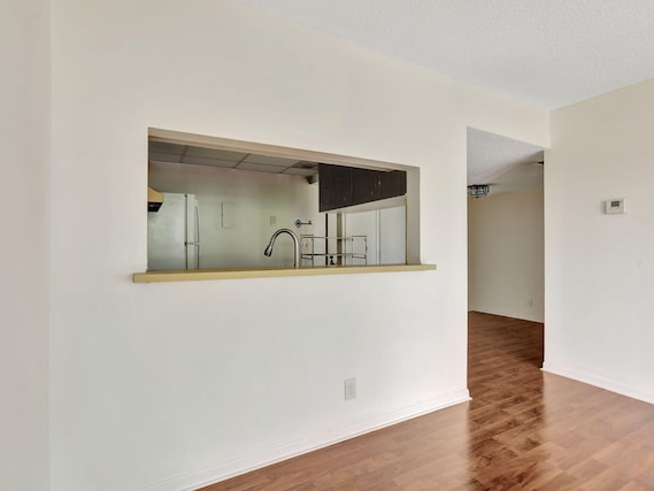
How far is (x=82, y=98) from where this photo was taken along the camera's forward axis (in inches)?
59.5

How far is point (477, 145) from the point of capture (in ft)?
10.8

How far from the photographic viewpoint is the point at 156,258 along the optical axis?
377 cm

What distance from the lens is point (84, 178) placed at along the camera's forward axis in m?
1.52

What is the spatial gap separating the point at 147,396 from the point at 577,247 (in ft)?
11.5

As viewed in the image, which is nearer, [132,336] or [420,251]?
[132,336]

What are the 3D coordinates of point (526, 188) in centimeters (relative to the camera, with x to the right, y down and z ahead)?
(317, -91, 570)

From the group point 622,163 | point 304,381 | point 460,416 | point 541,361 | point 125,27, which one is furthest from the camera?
point 541,361

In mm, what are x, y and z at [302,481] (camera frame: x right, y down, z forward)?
(-119, 1165, 1778)

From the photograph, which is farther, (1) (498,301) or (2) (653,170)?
(1) (498,301)

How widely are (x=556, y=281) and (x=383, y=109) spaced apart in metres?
2.40

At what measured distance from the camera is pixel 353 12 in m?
1.95

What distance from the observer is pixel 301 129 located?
6.70 ft

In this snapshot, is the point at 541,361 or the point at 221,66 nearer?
the point at 221,66

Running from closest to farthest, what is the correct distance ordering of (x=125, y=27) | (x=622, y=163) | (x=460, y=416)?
1. (x=125, y=27)
2. (x=460, y=416)
3. (x=622, y=163)

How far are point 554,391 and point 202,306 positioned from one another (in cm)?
285

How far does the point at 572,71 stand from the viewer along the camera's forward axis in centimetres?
262

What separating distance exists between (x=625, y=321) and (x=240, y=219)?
4673 millimetres

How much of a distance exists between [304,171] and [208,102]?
3903mm

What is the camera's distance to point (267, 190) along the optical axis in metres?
5.72

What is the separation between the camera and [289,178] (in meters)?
5.90

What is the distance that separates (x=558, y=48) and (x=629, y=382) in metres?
2.59

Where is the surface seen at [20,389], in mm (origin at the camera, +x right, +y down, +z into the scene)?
(-903, 423, 1060)
